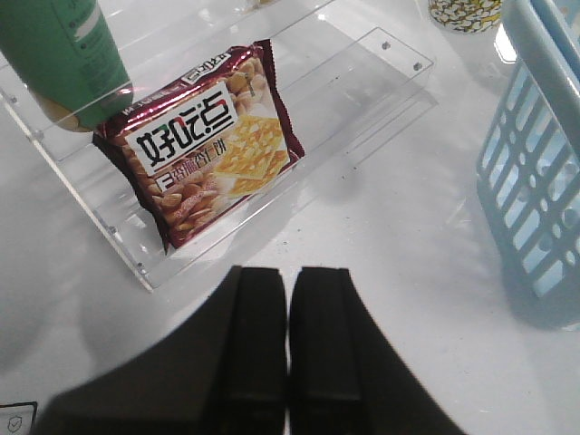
The horizontal direction the green bottle near 57,43 must move in the image to reach the maroon cracker packet near 200,145 is right.
Along the image's vertical axis, the green bottle near 57,43 is displaced from the maroon cracker packet near 200,145 in this direction: up.
